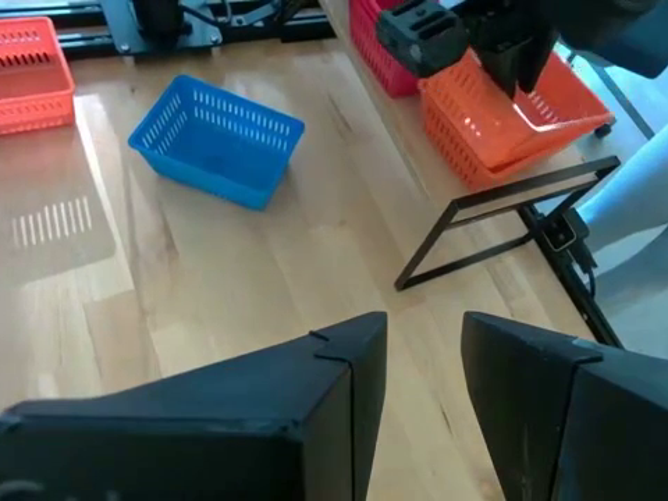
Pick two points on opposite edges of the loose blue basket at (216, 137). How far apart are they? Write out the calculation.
Real size: about 12.0 cm
Opposite edges: (195, 187), (232, 94)
Size in pixels = sqrt((232 - 195)^2 + (187 - 94)^2) = 100 px
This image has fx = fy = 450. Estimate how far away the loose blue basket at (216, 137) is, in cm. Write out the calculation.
Depth = focal length * real size / size in pixels = 450 * 12.0 / 100 = 54.0 cm
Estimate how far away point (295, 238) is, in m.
0.528
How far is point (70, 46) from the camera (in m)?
0.544
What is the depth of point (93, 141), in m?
0.517
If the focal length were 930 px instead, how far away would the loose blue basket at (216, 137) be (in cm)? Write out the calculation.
Depth = focal length * real size / size in pixels = 930 * 12.0 / 100 = 111.6 cm
